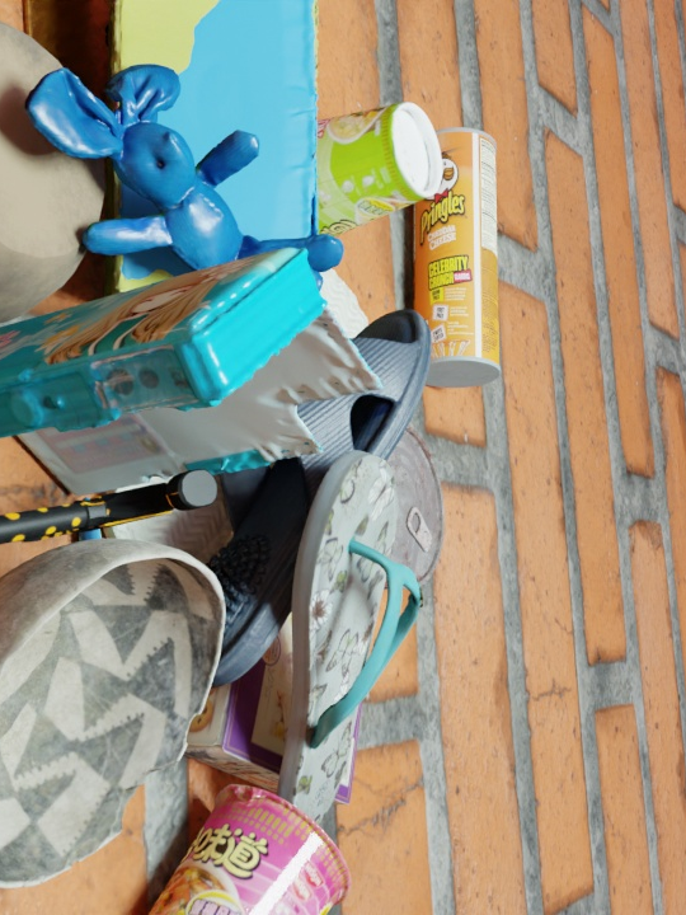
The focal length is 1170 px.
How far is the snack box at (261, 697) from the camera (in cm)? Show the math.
Edge pixels: (287, 618), (346, 803)
Actual size across the line of sight ~ 12.9 cm
Apparent size = sqrt((346 - 287)**2 + (803 - 618)**2) = 194 px
Distance = focal length * actual size / apparent size = 1170 * 12.9 / 194 = 77.8 cm
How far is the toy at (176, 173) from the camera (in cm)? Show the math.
Edge pixels: (32, 92), (339, 261)
Actual size across the line of sight ~ 18.3 cm
Apparent size = sqrt((339 - 32)**2 + (261 - 92)**2) = 350 px
Distance = focal length * actual size / apparent size = 1170 * 18.3 / 350 = 61.2 cm
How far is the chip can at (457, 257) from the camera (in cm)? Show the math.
Edge pixels: (454, 128), (458, 387)
Actual size across the line of sight ~ 22.7 cm
Apparent size = sqrt((458 - 454)**2 + (387 - 128)**2) = 259 px
Distance = focal length * actual size / apparent size = 1170 * 22.7 / 259 = 102.5 cm
